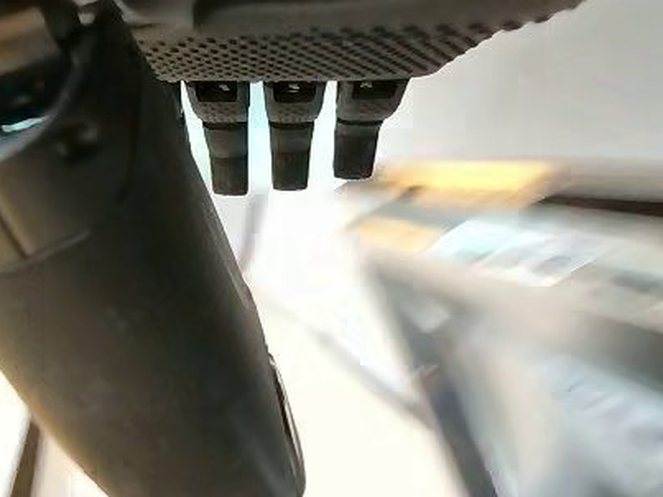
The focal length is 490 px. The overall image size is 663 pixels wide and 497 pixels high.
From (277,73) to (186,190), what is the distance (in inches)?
1.41

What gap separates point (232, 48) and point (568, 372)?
268 mm

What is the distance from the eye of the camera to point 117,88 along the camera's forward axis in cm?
5.3

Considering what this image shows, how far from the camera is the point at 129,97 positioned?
5.5 cm

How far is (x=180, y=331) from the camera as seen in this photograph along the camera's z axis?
0.070m

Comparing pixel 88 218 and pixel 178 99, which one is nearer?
pixel 88 218

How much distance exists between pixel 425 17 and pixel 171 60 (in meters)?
0.039

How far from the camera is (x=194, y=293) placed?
0.071 m

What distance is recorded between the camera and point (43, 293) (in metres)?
0.057

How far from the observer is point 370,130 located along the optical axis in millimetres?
156

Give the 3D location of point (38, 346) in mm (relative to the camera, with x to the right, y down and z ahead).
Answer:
(-40, 13, 62)

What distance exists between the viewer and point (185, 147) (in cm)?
6.8

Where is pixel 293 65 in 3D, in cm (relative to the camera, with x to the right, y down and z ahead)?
(-0.7, -3.1, 8.6)

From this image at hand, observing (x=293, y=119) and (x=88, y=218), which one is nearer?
(x=88, y=218)

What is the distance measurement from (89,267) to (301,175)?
0.113m

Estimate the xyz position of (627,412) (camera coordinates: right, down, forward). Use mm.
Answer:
(138, 78, 256)

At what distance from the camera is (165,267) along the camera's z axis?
0.065 metres

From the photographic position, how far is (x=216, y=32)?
6.3 centimetres

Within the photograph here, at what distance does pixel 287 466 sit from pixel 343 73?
0.081m

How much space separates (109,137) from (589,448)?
30.1 centimetres

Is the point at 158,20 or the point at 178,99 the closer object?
the point at 158,20
